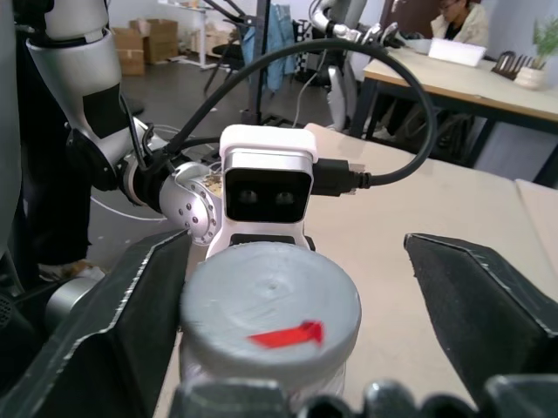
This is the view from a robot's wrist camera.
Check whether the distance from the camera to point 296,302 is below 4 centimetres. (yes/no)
No
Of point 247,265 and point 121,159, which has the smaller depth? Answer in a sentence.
Point 247,265 and point 121,159 differ in depth, and the closer of them is point 247,265.
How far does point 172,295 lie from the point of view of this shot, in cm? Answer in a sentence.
In camera coordinates, point 172,295 has a depth of 7.8 centimetres.
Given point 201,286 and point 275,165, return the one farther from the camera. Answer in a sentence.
Of point 201,286 and point 275,165, the one farther from the camera is point 275,165.
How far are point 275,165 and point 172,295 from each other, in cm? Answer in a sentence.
The direct distance between point 275,165 and point 172,295 works out to 8.2 centimetres.
